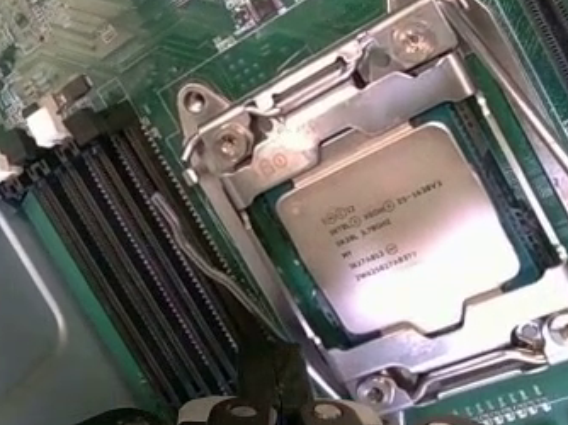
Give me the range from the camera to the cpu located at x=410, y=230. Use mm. 146 millimetres
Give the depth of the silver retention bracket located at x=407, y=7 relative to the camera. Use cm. 13.6 centimetres
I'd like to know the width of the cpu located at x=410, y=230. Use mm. 43 millimetres
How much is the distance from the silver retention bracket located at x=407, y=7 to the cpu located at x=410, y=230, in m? 0.047 metres
